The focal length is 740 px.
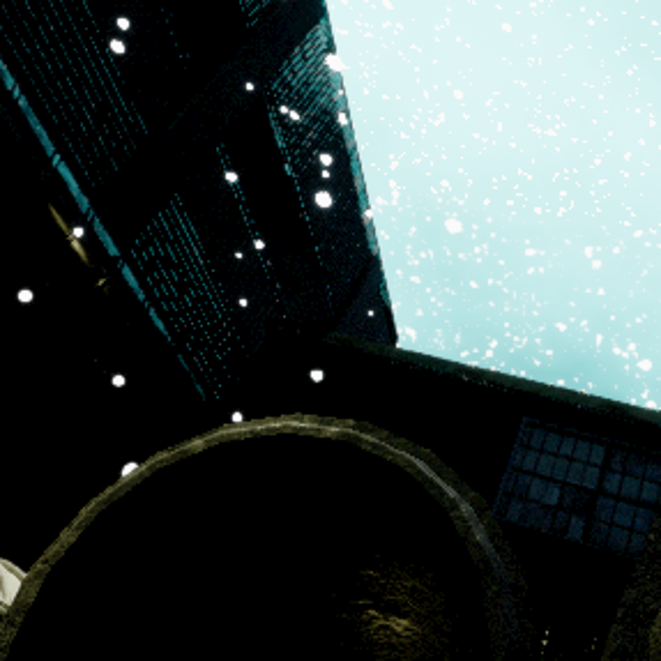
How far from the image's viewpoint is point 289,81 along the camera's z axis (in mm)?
15318

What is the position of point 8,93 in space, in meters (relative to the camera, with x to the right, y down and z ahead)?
(-3.17, -2.40, 8.08)

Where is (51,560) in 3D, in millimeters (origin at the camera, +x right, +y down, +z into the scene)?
(-1060, 904, 3073)

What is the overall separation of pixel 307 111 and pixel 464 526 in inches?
572

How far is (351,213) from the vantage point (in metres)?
19.2

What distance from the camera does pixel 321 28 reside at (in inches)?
624

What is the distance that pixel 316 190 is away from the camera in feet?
56.9

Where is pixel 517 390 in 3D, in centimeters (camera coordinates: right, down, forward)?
(253, 80, 958)

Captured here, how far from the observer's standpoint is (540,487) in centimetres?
890

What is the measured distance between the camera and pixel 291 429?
3219 mm

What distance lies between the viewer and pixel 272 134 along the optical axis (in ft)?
50.3

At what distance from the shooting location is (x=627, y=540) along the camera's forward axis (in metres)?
8.23

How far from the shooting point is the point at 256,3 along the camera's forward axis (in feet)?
45.3
